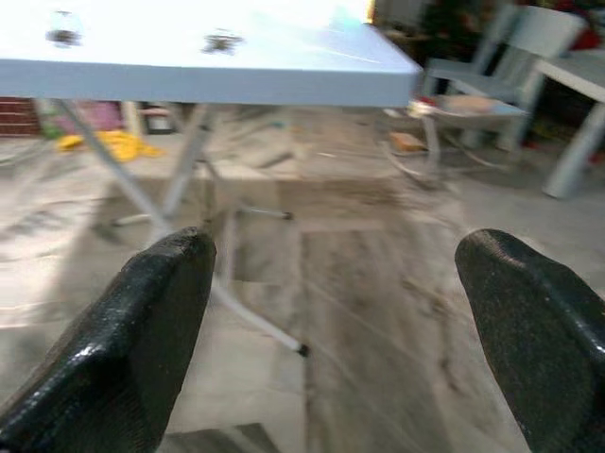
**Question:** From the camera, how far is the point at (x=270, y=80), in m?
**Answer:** 0.432 metres.

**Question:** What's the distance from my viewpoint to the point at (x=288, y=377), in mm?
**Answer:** 910 millimetres.

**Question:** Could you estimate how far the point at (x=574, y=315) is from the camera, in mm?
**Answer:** 62 millimetres.

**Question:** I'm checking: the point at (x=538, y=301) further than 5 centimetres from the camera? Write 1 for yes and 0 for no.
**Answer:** 1

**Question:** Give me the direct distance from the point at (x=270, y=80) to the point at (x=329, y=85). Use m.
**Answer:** 0.068 metres.

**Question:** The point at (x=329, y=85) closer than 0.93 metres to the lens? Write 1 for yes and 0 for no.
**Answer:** 1

